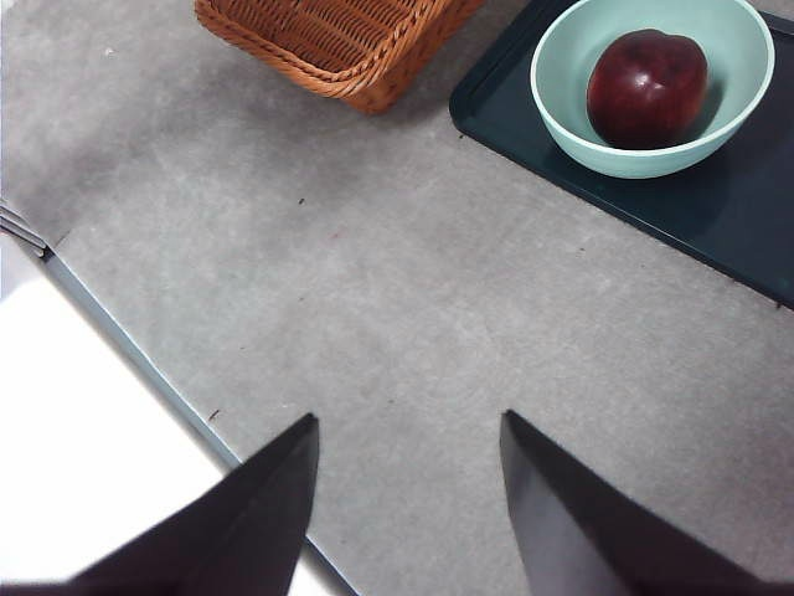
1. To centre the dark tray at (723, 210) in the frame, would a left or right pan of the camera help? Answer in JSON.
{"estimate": "right"}
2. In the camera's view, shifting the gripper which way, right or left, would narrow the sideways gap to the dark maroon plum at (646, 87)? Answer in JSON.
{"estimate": "right"}
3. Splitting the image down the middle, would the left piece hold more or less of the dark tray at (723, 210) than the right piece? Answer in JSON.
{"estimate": "less"}
